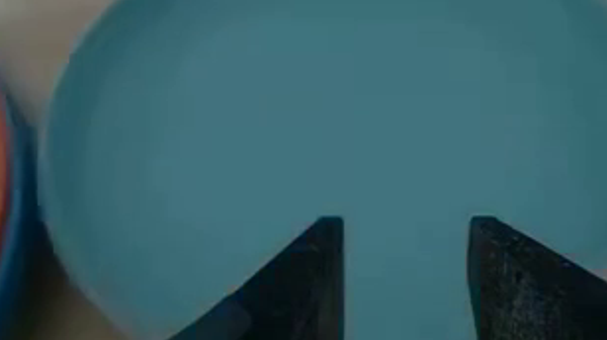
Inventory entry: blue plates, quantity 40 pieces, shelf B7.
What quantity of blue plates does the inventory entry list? 40 pieces
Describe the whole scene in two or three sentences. A plain blue, rounded item that looks like a plate fills most of the dim view, resting on a brownish surface. Two dark gripper fingers reach in from the bottom with a gap between them. At the left edge, part of a darker blue rounded item with something orange-red inside it can be seen.
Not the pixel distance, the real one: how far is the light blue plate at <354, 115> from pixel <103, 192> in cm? 8.9cm
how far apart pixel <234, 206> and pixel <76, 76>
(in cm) 6.8cm
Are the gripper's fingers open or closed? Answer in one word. Open
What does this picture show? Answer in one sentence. A close view from above of a plain blue plate-like item, with two dark gripper fingers at the bottom edge.
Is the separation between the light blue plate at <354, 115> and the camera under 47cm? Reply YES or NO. YES
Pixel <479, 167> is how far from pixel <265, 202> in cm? 7.3cm
